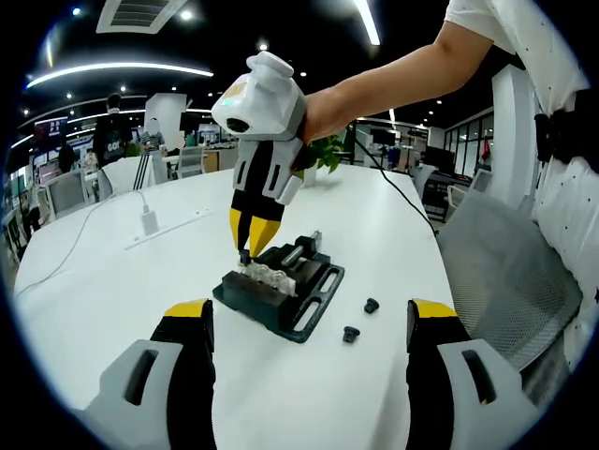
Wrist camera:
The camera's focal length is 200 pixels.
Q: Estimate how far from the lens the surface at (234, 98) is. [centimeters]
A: Approximately 13.3 cm
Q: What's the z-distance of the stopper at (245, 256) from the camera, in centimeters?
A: Approximately 21.4 cm
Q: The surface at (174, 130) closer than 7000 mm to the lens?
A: Yes
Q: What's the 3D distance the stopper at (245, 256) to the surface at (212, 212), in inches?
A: Approximately 15.2 in
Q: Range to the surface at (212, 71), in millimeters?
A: Approximately 3172 mm
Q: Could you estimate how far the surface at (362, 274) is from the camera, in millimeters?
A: Approximately 311 mm
